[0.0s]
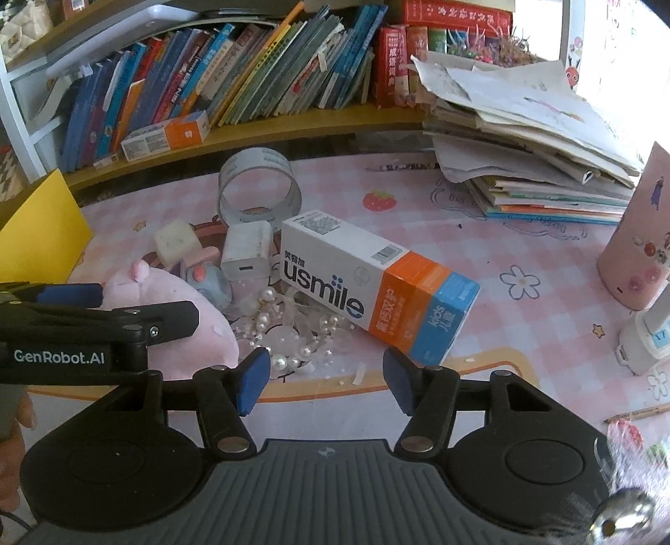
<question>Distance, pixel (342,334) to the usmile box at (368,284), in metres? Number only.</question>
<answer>0.051</answer>
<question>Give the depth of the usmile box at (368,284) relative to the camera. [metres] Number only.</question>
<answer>0.201</answer>
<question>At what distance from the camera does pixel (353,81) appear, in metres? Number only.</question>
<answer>0.428</answer>
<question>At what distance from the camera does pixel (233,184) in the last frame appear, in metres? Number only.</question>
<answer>0.398</answer>
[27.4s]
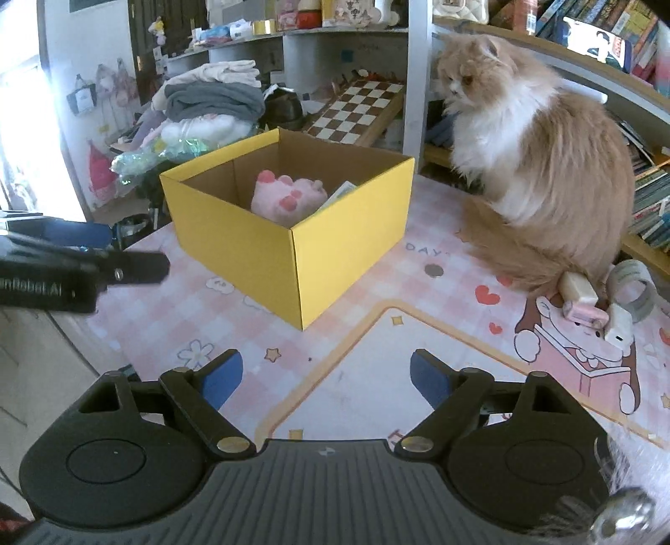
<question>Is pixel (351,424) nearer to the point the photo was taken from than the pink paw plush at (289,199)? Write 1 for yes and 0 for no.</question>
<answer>1</answer>
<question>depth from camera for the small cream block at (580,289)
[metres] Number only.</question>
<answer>0.299</answer>
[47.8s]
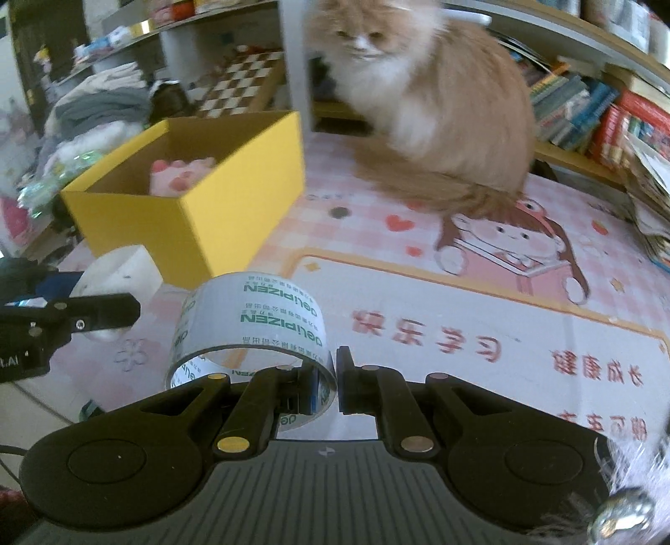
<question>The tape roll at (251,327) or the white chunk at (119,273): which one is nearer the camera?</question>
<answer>tape roll</answer>
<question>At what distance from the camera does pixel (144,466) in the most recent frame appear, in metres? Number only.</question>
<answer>0.044</answer>
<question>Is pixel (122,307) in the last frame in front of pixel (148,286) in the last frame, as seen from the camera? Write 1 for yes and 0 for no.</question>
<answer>1</answer>
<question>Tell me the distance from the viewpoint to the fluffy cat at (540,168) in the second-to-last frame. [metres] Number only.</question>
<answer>0.295</answer>
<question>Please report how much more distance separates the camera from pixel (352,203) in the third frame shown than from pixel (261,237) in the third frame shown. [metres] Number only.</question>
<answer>0.054</answer>
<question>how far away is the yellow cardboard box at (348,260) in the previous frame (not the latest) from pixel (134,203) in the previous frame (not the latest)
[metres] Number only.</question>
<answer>2.319</answer>
